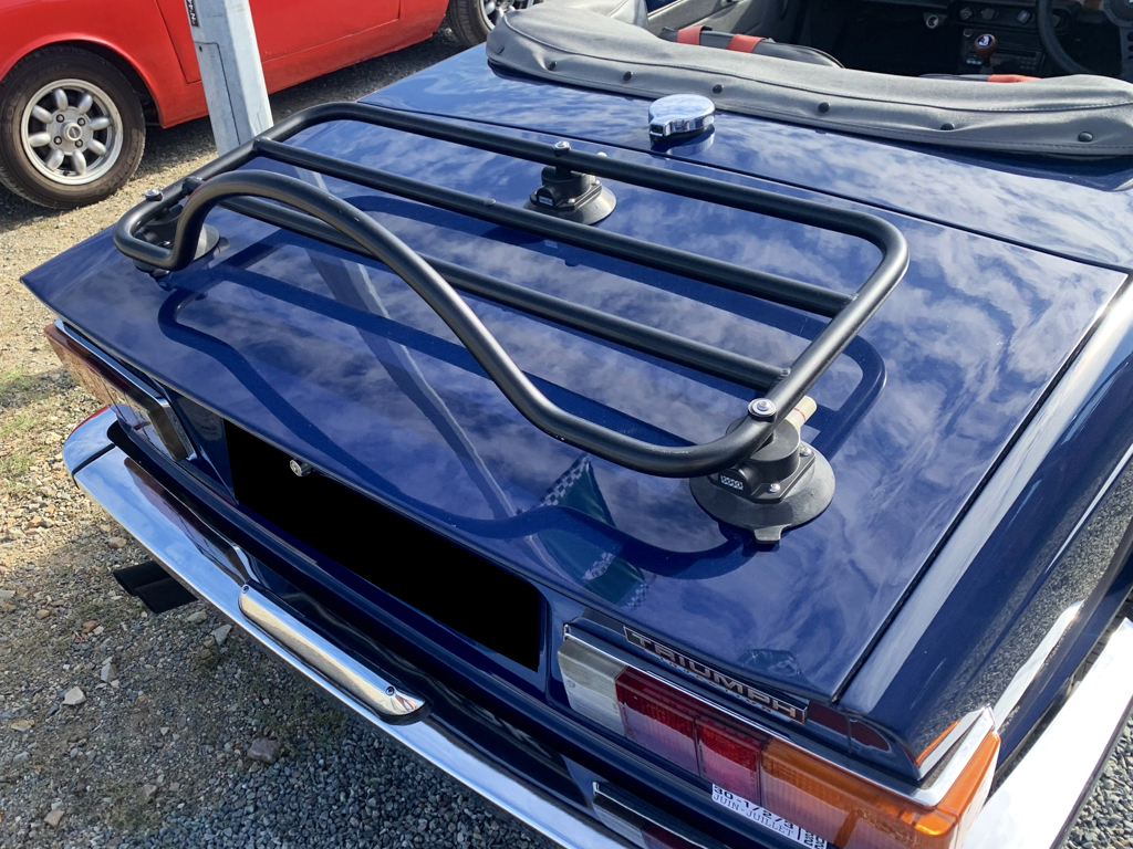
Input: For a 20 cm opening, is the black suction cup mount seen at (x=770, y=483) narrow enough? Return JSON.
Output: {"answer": true}
